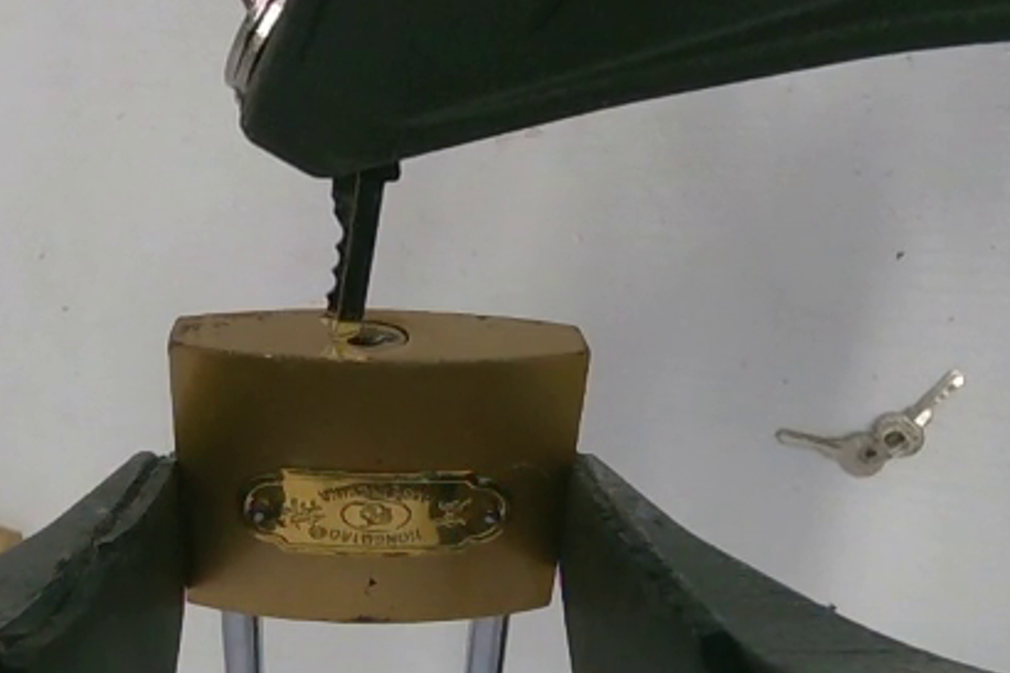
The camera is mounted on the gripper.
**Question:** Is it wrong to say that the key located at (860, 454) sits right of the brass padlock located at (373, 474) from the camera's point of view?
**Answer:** no

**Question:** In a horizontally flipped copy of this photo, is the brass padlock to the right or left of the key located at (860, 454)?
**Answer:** right

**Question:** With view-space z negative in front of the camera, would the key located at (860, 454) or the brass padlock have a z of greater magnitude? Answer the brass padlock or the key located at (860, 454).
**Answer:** the key

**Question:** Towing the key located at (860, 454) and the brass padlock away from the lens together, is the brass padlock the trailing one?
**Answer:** yes

